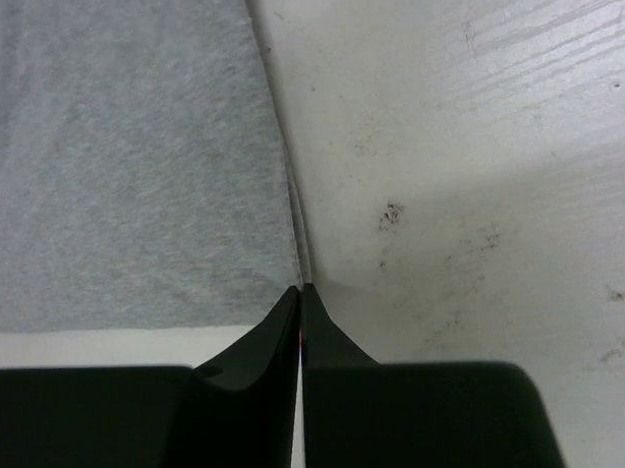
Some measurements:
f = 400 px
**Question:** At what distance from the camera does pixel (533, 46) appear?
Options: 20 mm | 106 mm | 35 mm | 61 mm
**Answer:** 106 mm

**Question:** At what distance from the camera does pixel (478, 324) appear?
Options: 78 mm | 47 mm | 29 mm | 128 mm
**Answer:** 128 mm

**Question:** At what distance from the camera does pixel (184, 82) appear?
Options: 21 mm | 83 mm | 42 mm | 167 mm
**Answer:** 167 mm

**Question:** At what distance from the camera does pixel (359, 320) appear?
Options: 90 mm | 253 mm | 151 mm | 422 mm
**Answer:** 151 mm

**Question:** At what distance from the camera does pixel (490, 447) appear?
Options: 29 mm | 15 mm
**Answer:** 29 mm

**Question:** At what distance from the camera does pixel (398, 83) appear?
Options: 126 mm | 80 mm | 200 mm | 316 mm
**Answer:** 126 mm

